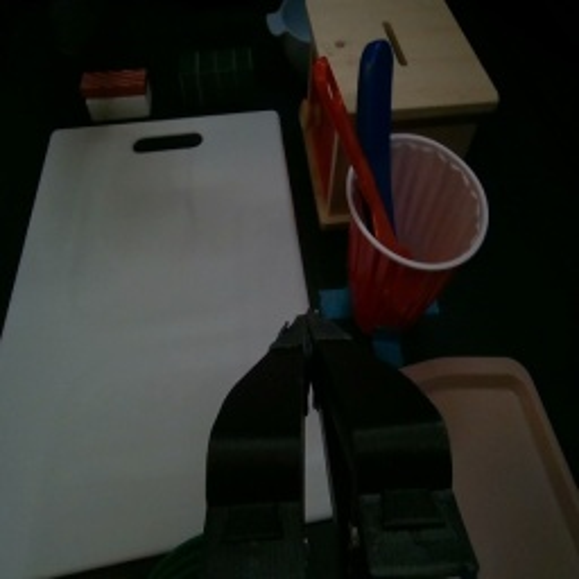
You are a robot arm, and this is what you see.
- Point to the red cup, then give the depth in millimetres. (Use "None" if it's out of view.)
- (424, 227), 296 millimetres
- Can the camera see the wooden box right now? Reply YES or NO.
- YES
- Distance of the surface at (487, 457) relative to the surface at (299, 152) (millimetres)? Use a full sentence.
- Going straight from the surface at (299, 152) to the surface at (487, 457) covers 302 millimetres.
- the depth at the surface at (426, 182) (millimetres)? Tell me briefly.
- The surface at (426, 182) sits 281 millimetres from the camera.
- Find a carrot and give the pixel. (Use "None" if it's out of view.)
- None
- is there a white cutting board here
Reply YES or NO.
- YES
